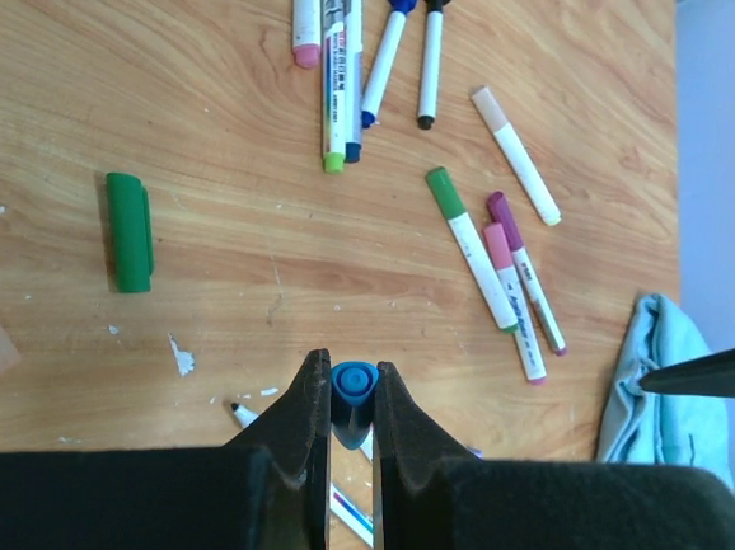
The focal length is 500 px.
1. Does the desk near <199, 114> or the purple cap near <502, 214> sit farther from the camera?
The purple cap
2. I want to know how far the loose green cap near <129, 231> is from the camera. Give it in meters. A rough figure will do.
0.17 m
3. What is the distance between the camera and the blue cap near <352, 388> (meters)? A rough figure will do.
0.13 m
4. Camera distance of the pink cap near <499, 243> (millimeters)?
328 mm
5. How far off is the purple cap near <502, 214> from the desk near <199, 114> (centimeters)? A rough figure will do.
21 cm
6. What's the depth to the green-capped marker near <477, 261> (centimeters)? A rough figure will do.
31 cm
